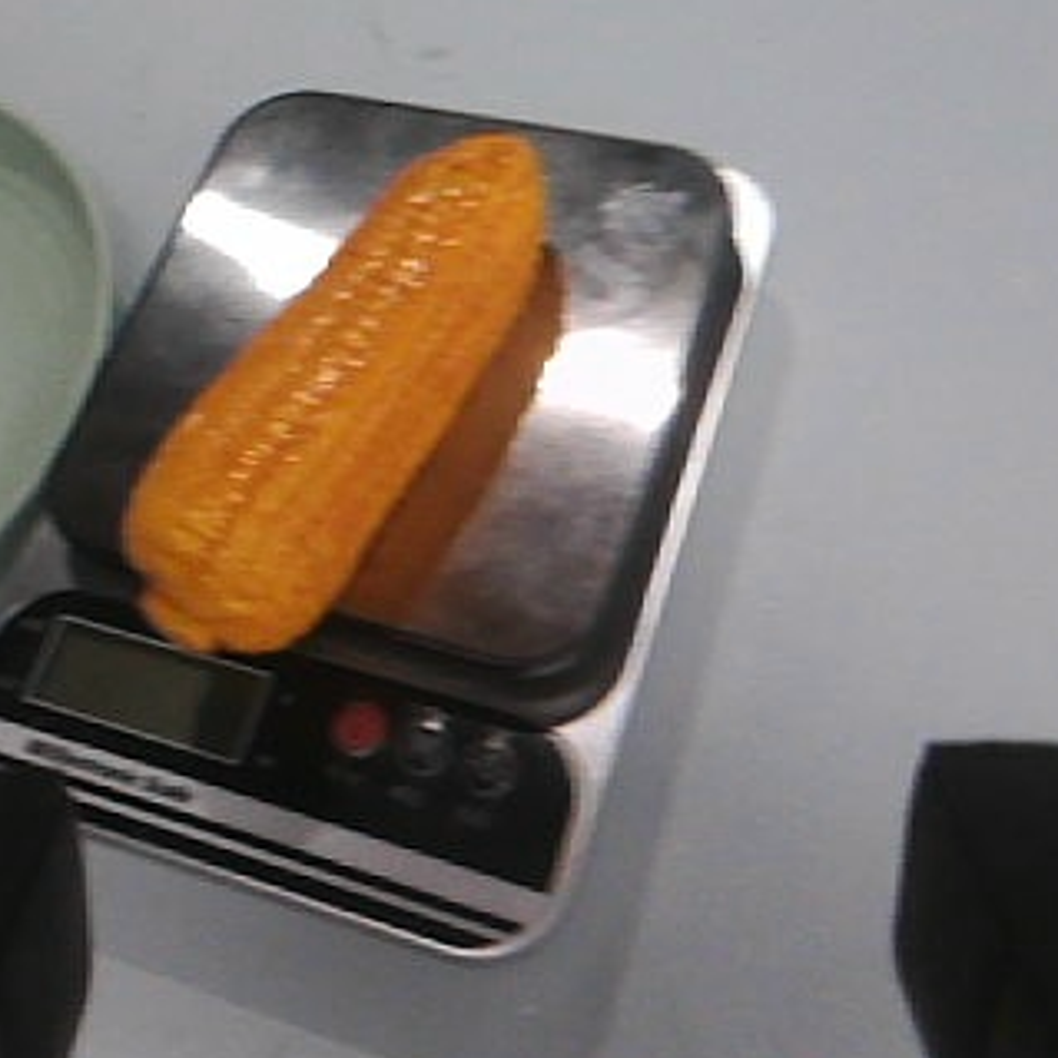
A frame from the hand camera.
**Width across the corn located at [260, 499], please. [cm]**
I'd put it at 4.3 cm.

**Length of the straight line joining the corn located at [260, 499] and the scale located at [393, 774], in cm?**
Roughly 6.7 cm in a straight line.

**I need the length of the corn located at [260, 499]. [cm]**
Estimated 13.1 cm.

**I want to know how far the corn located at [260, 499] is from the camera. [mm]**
Roughly 317 mm from the viewpoint.

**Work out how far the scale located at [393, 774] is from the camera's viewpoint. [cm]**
It's roughly 33.9 cm from the lens.

